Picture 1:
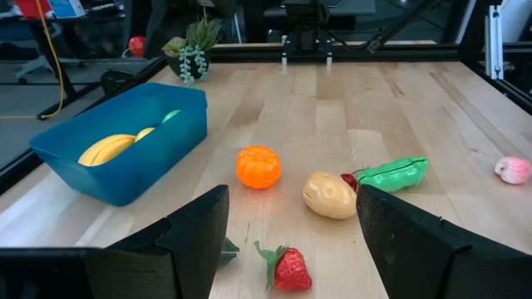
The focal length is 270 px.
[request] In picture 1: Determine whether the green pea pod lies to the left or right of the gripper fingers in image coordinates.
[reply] right
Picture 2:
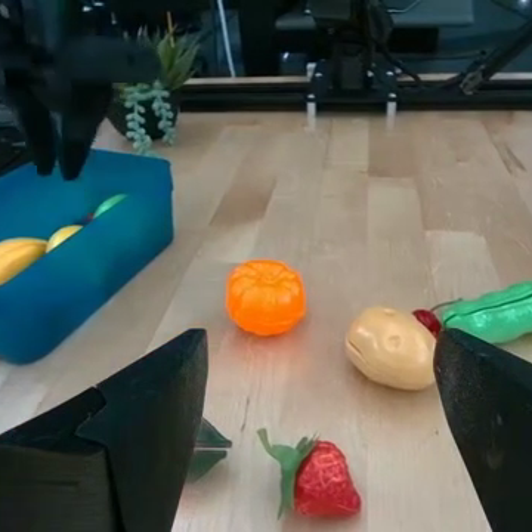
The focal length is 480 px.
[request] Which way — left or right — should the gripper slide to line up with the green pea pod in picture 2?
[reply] right
